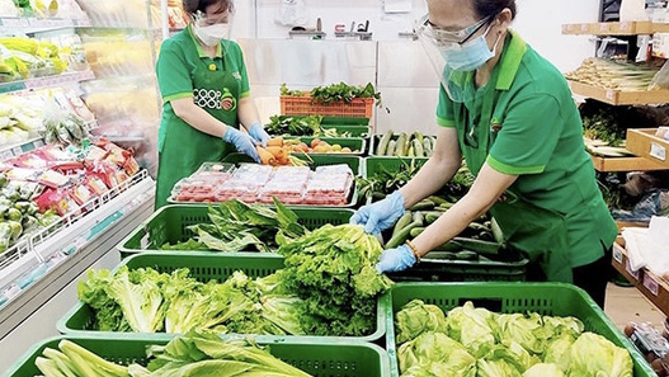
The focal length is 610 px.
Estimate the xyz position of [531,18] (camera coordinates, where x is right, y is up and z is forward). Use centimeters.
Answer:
(245, 211, 750)

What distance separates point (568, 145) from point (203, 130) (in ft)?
6.98

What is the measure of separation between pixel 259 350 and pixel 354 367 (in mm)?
251

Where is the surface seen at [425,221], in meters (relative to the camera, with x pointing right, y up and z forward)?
(0.36, -0.13, 2.39)

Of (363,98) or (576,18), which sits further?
(576,18)

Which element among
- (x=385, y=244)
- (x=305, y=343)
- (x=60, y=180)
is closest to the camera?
(x=305, y=343)

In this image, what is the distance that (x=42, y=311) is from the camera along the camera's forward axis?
2.69m

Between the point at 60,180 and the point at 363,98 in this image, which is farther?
the point at 363,98

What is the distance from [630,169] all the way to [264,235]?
132 inches

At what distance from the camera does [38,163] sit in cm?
333

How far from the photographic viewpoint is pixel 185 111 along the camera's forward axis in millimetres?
3421

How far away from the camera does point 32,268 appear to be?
2654 mm

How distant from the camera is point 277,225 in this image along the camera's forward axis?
2.36 m

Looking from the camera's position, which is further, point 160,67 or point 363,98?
point 363,98

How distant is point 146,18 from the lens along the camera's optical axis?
402 centimetres

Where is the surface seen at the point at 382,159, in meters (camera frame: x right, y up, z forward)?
(0.27, 0.16, 3.41)

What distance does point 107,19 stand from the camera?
397 centimetres

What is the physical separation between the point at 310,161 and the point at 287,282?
5.88 ft

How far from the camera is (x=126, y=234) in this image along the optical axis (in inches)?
140

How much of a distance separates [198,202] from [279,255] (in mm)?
844

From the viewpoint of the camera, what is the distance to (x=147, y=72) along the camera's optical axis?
13.5 ft

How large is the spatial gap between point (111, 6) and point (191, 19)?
2.85 ft

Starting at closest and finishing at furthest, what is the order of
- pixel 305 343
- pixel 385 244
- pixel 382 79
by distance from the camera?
pixel 305 343 < pixel 385 244 < pixel 382 79
